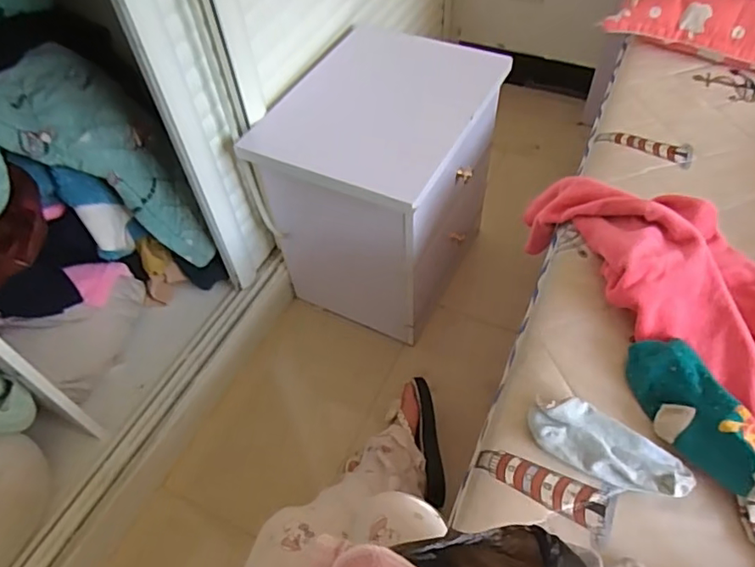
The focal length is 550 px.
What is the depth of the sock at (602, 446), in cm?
58.2
